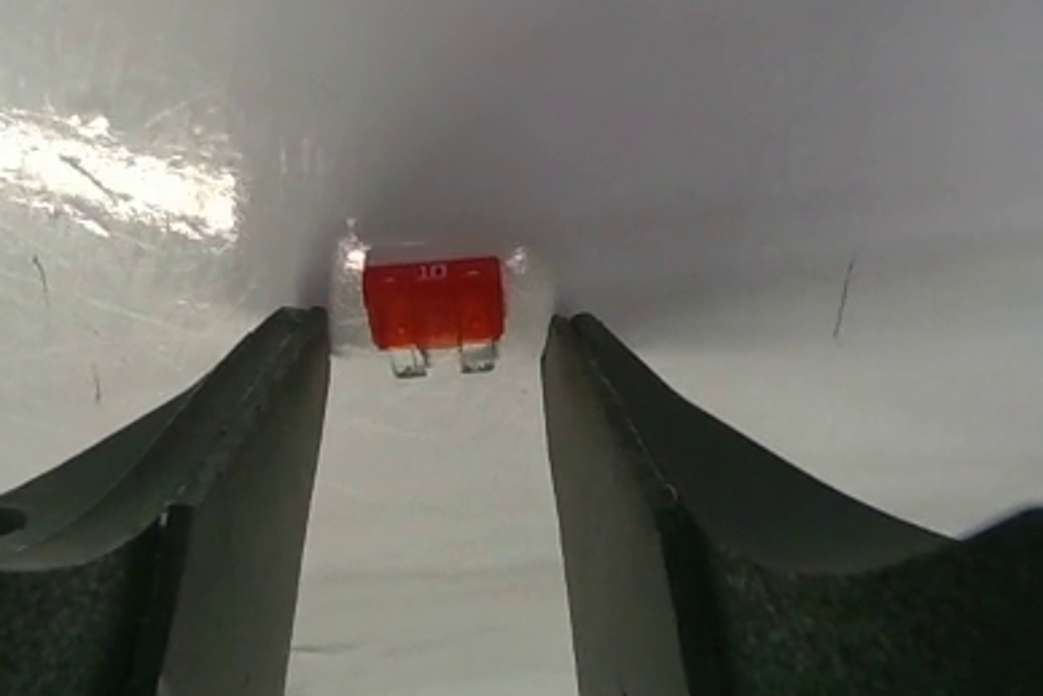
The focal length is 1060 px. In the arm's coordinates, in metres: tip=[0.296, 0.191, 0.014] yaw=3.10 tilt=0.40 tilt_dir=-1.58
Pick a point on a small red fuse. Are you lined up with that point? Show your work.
Small red fuse: pixel (426, 305)
Going straight down, the gripper lands at: (413, 333)
Gap right in the picture ≈ 0.002 m
Gap up in the picture ≈ 0.005 m
Picture right, in the arm's axes = (cos(yaw), sin(yaw)) = (cos(3.10), sin(3.10)) = (-0.999, 0.042)
Picture up, in the arm's axes = (-sin(yaw), cos(yaw)) = (-0.042, -0.999)
Move = gap right × picture right + gap up × picture up = 0.002 × (-0.999, 0.042) + 0.005 × (-0.042, -0.999) = (-0.002, -0.005) m
Goal = tip + move = (0.296, 0.191) + (-0.002, -0.005) = (0.294, 0.186) m
Distance to move = √((-0.002)² + (-0.005)²) = 0.005 m
Lined up (within 0.02 m)? 0.005 < 0.02, so yes
